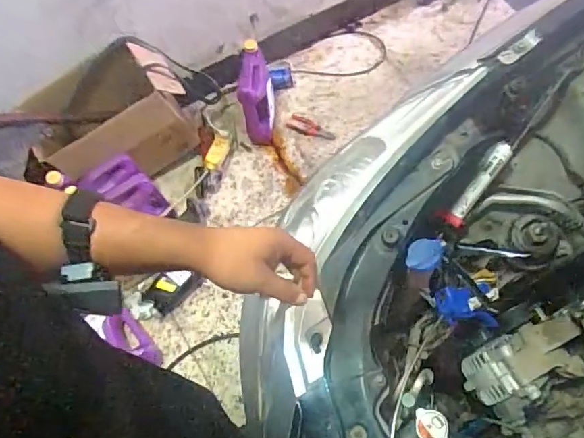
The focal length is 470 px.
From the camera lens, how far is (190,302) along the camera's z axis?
5.124 feet

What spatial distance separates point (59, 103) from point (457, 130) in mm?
1493

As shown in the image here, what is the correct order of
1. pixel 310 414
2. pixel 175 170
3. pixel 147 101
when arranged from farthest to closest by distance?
1. pixel 175 170
2. pixel 147 101
3. pixel 310 414

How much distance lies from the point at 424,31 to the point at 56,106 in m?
1.426

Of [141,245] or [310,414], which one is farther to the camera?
[310,414]

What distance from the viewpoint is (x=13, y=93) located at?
1.755 meters

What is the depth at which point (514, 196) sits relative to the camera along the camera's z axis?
81.8cm

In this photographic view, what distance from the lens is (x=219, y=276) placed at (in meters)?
0.497

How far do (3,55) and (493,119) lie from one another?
159.3 cm

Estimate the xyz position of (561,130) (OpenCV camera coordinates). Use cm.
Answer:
(45.4, -14.9, 77.1)

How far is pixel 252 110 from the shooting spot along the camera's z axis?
1.743 m

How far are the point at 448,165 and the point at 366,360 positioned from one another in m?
0.318

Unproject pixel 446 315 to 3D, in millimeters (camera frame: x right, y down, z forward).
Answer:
(260, 162, 763)

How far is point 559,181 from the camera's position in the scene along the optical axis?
81.7cm

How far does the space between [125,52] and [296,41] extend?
2.222 feet

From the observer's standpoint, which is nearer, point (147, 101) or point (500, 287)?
point (500, 287)

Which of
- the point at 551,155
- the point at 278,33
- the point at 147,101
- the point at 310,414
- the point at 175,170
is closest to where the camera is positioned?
the point at 310,414

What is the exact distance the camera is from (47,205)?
470 millimetres

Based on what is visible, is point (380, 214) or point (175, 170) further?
point (175, 170)

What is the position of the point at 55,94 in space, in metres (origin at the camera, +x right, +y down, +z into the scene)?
(-0.786, -0.411, 1.752)

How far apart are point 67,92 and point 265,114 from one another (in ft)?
2.164

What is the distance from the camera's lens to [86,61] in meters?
1.671

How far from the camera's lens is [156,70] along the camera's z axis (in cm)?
156.6
